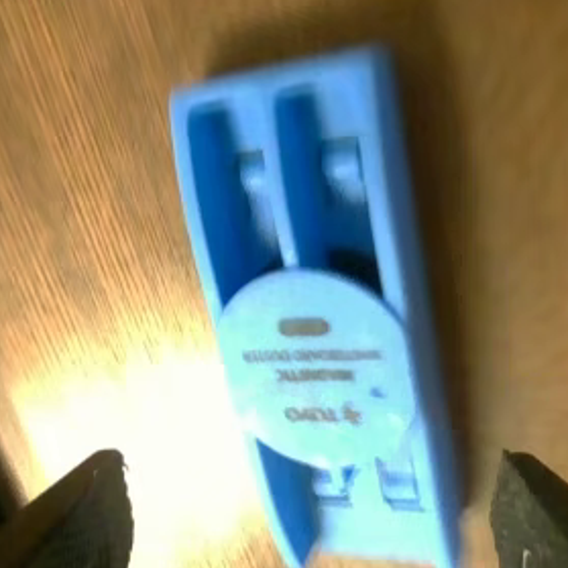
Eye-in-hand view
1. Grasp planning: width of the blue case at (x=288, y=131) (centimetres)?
5 cm
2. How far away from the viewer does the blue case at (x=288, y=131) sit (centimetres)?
16 cm
